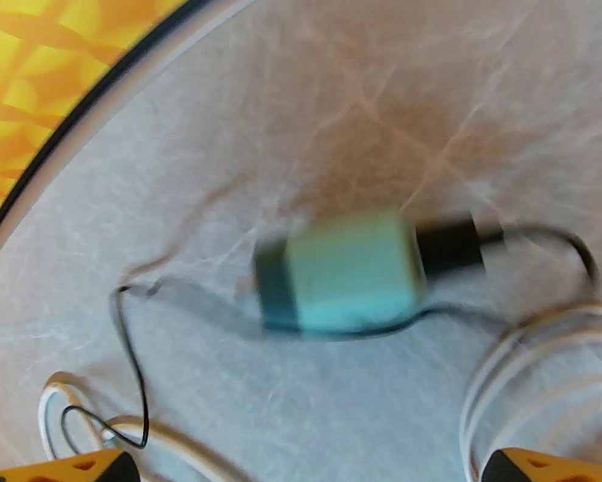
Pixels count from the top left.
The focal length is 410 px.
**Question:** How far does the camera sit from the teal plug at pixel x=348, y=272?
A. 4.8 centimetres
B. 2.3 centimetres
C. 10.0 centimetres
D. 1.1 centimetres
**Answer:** C.

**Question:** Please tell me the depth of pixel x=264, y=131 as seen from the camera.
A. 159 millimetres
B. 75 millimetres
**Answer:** A.

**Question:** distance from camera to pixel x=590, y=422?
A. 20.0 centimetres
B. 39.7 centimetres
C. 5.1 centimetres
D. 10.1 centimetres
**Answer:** D.

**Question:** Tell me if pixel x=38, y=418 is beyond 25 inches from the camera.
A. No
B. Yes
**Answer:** A.

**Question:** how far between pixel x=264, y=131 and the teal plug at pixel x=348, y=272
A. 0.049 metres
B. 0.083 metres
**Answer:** B.

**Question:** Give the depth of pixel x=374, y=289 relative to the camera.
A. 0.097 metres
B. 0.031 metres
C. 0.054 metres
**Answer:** A.

